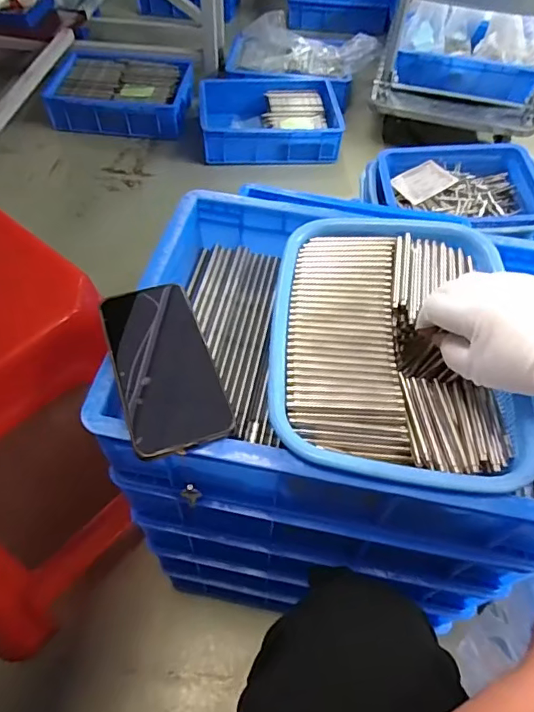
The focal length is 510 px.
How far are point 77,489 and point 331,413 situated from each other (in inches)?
22.95

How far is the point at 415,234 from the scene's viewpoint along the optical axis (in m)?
0.525

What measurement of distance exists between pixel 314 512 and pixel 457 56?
137.6cm

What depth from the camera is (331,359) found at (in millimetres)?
433

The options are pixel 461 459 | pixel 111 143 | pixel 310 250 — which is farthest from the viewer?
pixel 111 143

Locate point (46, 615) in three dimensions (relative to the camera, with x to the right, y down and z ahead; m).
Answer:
(-0.316, 0.371, 0.726)

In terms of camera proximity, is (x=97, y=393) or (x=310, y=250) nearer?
(x=97, y=393)

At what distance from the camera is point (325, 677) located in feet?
1.236

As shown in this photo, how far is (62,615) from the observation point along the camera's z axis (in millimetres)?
754

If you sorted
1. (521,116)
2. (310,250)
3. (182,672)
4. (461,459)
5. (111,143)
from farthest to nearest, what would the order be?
(111,143)
(521,116)
(182,672)
(310,250)
(461,459)

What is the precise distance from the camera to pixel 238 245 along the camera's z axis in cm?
59.1

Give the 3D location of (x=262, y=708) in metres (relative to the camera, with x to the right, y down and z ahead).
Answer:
(-0.003, 0.258, 0.371)

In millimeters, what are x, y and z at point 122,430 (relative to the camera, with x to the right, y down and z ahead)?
(-108, 56, 379)

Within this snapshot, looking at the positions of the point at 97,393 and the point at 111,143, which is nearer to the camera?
the point at 97,393

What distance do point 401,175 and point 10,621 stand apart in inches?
40.78

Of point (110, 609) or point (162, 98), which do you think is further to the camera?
point (162, 98)

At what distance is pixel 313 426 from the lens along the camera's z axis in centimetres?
39.7

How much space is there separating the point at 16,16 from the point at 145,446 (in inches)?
72.46

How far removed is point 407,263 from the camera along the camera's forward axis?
19.89 inches

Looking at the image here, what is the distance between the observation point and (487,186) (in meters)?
1.036

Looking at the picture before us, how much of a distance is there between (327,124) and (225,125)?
315 millimetres

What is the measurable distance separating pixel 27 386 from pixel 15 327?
60mm

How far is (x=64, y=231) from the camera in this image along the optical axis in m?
1.235
